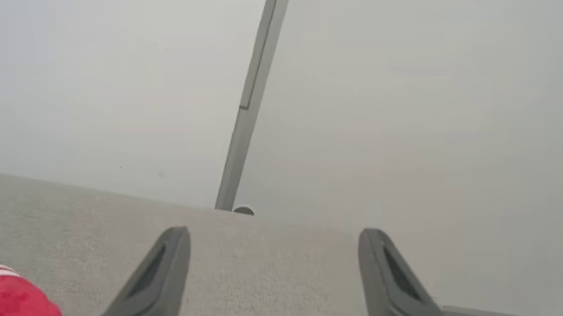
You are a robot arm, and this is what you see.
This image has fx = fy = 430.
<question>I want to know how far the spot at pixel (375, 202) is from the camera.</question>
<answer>The spot at pixel (375, 202) lies at roughly 797 mm from the camera.</answer>
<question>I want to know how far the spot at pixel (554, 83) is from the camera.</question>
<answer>The spot at pixel (554, 83) lies at roughly 747 mm from the camera.</answer>
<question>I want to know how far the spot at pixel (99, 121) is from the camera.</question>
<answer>The spot at pixel (99, 121) lies at roughly 642 mm from the camera.</answer>
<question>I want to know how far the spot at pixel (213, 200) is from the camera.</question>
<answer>The spot at pixel (213, 200) lies at roughly 734 mm from the camera.</answer>
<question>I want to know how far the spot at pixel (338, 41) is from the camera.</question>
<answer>The spot at pixel (338, 41) lies at roughly 661 mm from the camera.</answer>
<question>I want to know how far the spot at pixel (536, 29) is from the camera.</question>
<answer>The spot at pixel (536, 29) lies at roughly 701 mm from the camera.</answer>
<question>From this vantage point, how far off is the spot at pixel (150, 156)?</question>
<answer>Along the camera's viewing axis, the spot at pixel (150, 156) is 682 mm out.</answer>
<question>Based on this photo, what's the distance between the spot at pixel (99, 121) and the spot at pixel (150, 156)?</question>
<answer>Measured in 3D, the distance from the spot at pixel (99, 121) to the spot at pixel (150, 156) is 94 mm.</answer>
